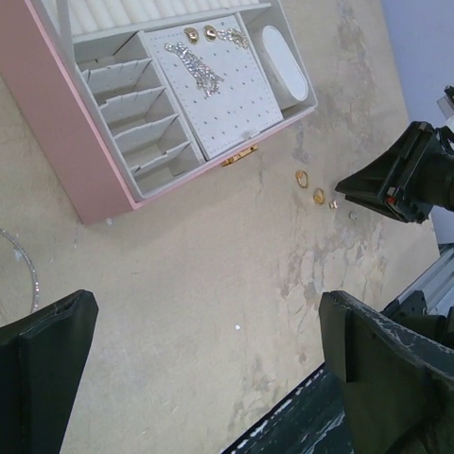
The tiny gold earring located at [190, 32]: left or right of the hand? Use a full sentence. The side of the gripper that the tiny gold earring located at [190, 32] is on is the left.
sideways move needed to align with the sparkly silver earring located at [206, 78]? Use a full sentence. The left/right displacement of the sparkly silver earring located at [206, 78] relative to the tool tip is 13 mm to the left.
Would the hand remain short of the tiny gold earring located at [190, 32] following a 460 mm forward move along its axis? no
